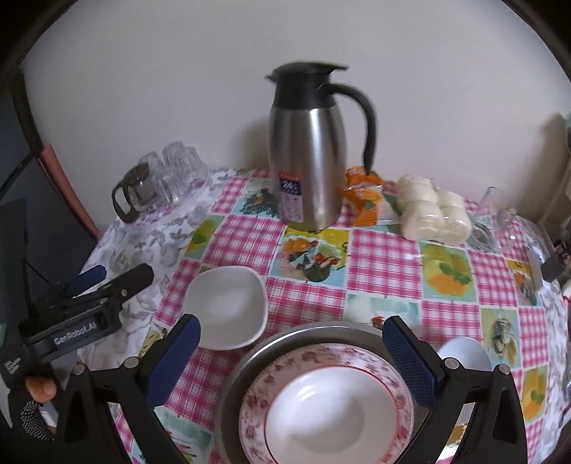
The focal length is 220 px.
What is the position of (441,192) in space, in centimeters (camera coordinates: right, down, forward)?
(29.2, -11.3, 33.6)

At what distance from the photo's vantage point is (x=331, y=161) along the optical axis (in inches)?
11.68

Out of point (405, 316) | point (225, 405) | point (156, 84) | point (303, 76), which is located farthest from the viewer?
point (156, 84)

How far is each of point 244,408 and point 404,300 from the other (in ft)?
0.863

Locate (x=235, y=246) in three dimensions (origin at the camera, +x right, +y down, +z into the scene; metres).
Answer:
(-0.096, -0.009, 0.380)

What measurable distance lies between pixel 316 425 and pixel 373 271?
239 mm

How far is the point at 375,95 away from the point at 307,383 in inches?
19.50

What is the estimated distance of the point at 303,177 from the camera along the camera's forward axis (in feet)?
1.004

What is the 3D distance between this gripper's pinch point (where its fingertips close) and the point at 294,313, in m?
0.181

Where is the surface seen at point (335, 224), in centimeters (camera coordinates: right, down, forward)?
(8.4, -5.0, 39.8)

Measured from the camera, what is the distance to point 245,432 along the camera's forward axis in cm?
16.4

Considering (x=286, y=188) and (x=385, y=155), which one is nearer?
(x=286, y=188)

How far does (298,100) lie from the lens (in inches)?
9.20

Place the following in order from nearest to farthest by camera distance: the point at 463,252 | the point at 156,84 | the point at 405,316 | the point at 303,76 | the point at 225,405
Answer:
the point at 225,405
the point at 303,76
the point at 405,316
the point at 463,252
the point at 156,84

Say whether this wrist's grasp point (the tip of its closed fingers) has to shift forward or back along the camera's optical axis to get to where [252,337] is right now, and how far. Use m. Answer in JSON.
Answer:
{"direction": "forward", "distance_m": 0.093}

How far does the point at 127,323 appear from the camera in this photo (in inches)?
11.87

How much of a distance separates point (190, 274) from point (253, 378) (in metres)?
0.223

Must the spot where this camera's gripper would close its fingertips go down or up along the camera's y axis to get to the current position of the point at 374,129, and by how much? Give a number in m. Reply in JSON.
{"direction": "up", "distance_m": 0.195}

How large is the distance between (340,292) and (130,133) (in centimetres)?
77.4

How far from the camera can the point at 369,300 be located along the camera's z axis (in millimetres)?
302

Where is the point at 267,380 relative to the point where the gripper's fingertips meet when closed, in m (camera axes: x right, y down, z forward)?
(-0.025, 0.101, 0.076)

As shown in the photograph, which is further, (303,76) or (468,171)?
(468,171)

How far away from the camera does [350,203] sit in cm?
40.8

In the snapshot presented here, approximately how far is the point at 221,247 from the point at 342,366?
291 mm

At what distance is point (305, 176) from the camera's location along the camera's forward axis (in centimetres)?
30.4

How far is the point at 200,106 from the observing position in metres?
0.428

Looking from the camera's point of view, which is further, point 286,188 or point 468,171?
point 468,171
